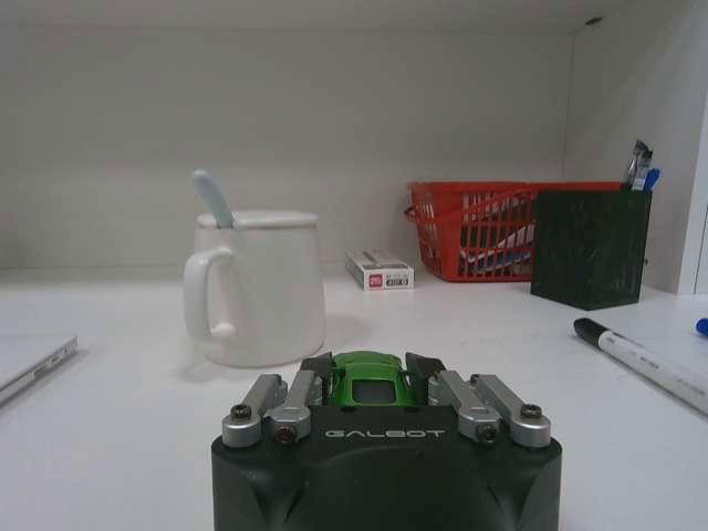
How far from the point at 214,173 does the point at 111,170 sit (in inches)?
5.59

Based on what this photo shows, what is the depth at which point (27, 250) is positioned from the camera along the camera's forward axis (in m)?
0.617

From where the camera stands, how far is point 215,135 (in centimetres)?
60.3

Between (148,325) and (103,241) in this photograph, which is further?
(103,241)

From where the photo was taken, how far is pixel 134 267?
0.620 m

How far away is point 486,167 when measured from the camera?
0.641 metres

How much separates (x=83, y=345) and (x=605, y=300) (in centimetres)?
44.3

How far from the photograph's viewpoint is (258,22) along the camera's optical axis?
0.556m

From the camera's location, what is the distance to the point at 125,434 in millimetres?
205

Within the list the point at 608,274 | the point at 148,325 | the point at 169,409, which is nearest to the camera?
the point at 169,409

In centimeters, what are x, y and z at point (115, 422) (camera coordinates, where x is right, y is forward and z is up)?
(-11.7, 21.6, -7.7)

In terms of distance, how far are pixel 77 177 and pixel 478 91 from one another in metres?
0.579

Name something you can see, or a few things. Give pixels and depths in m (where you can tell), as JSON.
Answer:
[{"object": "green toy car", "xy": [371, 383]}, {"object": "white mug", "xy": [260, 288], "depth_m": 0.269}]

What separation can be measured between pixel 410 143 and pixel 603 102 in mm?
253

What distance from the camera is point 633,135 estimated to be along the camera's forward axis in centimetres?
50.5

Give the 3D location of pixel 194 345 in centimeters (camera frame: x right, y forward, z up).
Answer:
(-11.4, 31.8, -5.7)

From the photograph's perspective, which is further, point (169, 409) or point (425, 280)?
point (425, 280)

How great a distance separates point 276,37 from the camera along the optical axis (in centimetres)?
58.4
